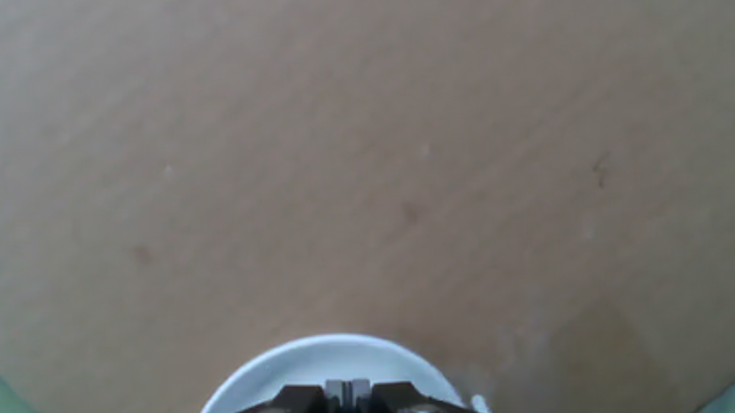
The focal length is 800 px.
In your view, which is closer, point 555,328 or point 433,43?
point 433,43

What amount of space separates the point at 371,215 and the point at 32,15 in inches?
5.07

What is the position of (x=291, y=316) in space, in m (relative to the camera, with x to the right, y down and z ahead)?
(-0.027, 0.039, 0.286)

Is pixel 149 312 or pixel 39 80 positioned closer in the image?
pixel 39 80

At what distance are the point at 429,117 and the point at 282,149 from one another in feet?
0.17

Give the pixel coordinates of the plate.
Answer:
[255,390]

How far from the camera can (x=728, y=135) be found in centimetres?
29.3

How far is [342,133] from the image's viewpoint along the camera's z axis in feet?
0.90

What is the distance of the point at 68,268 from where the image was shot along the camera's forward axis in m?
0.27

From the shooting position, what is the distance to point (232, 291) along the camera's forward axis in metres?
0.28

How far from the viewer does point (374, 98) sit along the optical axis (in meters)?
0.27

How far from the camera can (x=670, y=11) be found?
11.04 inches

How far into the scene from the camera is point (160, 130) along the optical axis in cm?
26.7

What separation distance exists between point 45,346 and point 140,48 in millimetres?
108

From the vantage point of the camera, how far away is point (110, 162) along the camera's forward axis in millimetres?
267

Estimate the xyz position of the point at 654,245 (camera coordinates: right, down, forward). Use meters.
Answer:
(0.106, 0.014, 0.298)

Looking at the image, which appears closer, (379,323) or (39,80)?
(39,80)

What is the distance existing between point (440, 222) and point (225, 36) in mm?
98
